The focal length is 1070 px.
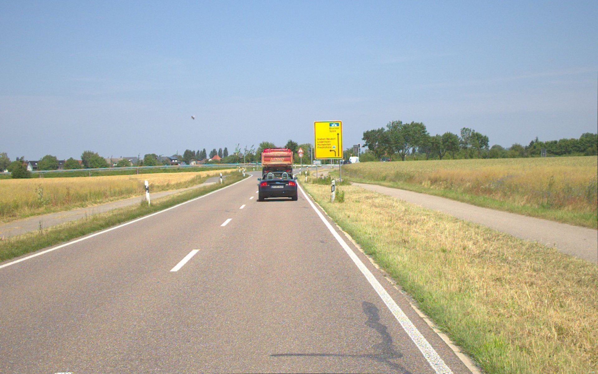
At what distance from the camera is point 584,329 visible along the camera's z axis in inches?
407

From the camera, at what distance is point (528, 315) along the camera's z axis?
35.3 ft

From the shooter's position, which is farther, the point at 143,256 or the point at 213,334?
the point at 143,256

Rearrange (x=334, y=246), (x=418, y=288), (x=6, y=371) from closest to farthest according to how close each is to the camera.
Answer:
1. (x=6, y=371)
2. (x=418, y=288)
3. (x=334, y=246)

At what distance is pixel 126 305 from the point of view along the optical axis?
11805 mm

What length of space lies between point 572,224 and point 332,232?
295 inches

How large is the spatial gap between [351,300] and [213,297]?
5.33ft

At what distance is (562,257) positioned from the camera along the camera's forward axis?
18.3 m

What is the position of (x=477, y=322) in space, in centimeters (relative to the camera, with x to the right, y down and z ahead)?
(168, 128, 993)

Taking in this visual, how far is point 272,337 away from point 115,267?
7.30m

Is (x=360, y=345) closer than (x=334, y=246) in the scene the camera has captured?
Yes

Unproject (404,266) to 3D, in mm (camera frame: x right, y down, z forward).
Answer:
(1587, 1210, 15698)

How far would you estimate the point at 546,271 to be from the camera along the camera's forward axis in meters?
16.3

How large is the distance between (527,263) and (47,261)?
796cm

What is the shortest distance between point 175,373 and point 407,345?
234 centimetres

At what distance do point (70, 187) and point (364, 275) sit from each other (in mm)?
44766

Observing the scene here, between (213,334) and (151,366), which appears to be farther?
(213,334)

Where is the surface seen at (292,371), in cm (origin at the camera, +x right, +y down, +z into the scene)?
(-4, 140, 796)

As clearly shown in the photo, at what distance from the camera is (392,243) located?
20.0m

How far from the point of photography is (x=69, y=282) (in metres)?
14.3

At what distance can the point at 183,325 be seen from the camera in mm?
10280

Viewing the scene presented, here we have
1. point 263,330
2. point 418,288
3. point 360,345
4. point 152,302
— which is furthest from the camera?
point 418,288

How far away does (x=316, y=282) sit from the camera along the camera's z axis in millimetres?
13947
